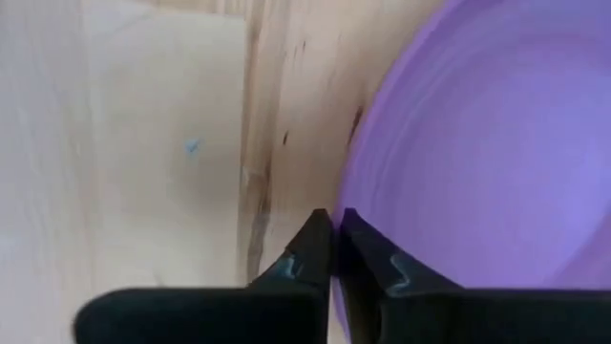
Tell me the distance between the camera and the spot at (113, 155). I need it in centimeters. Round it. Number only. 9
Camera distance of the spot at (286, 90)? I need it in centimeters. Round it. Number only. 10
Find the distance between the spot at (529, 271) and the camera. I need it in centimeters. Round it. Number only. 14
